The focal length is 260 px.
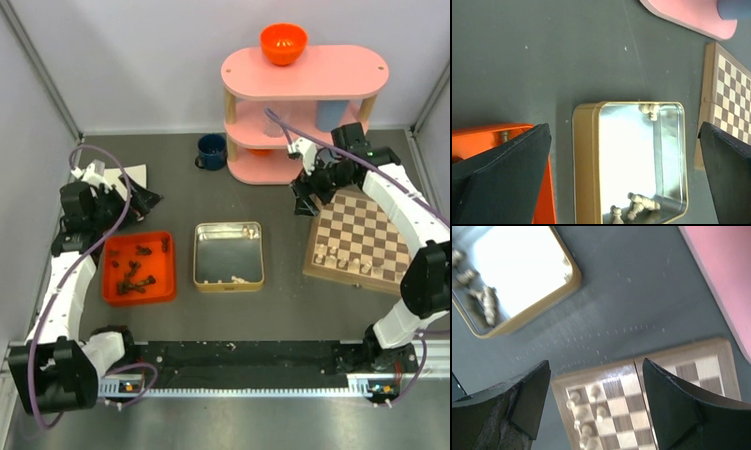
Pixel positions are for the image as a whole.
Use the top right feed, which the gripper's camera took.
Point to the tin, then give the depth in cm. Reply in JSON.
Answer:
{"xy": [584, 176], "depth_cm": 33.6}

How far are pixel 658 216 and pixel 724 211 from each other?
32.5 cm

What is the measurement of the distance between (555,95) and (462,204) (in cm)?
27.1

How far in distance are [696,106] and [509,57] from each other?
0.40m

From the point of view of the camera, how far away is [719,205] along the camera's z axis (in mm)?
116

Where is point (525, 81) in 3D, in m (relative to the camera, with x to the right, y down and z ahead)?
(-0.091, -0.037, 0.317)

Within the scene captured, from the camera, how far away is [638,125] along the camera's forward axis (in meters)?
0.43

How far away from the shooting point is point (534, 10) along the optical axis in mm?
325

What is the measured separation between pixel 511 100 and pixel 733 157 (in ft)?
0.86

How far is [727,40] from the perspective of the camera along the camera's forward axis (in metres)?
0.65

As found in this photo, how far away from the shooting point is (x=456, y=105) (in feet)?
0.89

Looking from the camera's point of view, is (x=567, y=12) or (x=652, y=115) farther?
(x=652, y=115)

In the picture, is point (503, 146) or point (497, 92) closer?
point (503, 146)

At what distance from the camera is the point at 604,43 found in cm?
39.4

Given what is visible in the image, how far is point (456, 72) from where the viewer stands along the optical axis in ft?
0.89

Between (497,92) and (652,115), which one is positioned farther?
(652,115)

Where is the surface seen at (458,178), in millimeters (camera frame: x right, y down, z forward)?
(-41, 19, 78)

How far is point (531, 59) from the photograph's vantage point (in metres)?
0.32
